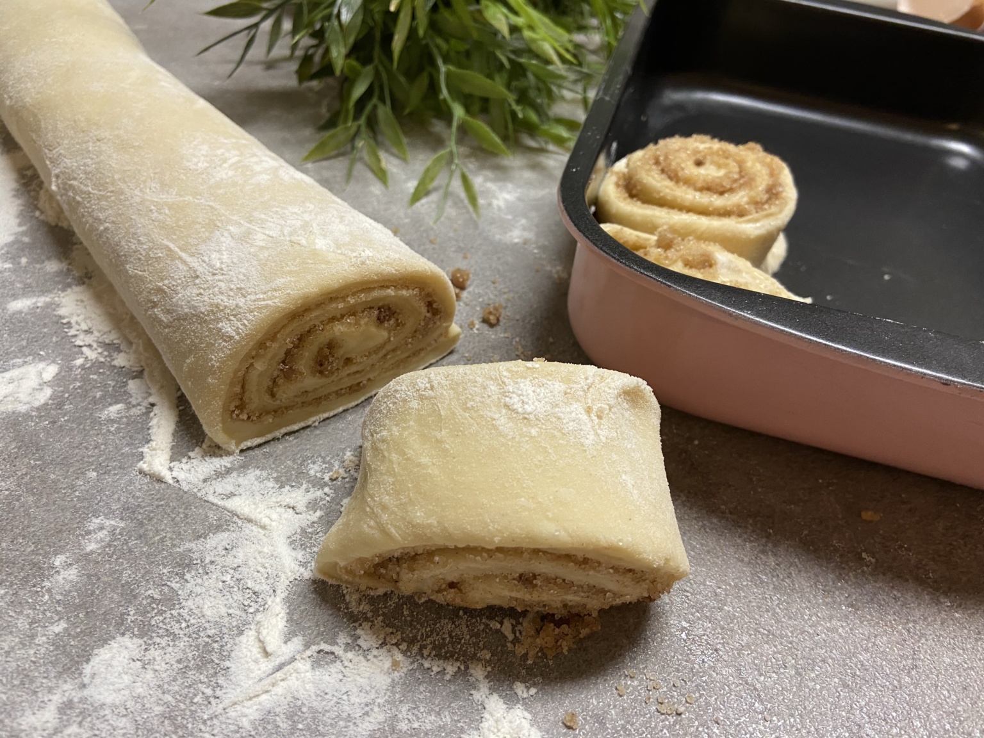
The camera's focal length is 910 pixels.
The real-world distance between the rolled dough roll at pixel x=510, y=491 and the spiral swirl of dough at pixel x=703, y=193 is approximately 145 millimeters.
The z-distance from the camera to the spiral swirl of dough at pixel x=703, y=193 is 302 millimeters.
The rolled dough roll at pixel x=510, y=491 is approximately 74 millimeters in width.
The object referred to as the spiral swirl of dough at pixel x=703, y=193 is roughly 64 millimeters long.
